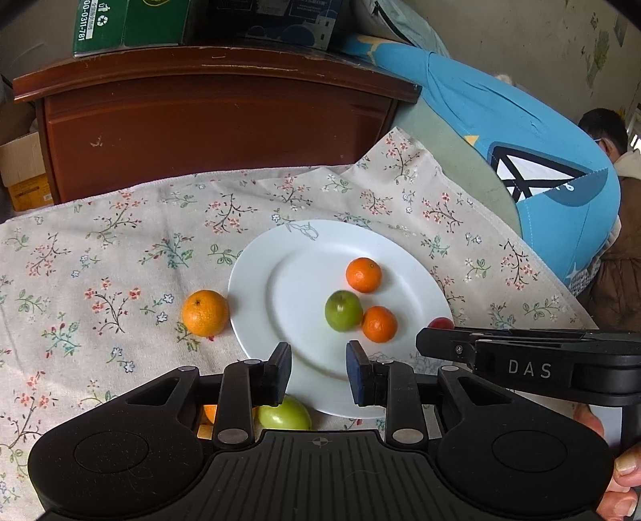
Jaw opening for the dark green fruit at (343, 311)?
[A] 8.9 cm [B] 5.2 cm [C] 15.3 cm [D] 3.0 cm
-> D
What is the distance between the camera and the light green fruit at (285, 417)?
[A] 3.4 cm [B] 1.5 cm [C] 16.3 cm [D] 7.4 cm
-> C
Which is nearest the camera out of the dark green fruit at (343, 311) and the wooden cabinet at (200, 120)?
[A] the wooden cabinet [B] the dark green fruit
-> B
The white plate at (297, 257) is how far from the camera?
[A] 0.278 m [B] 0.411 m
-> A
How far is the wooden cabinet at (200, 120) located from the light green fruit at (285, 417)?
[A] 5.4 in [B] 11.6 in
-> B
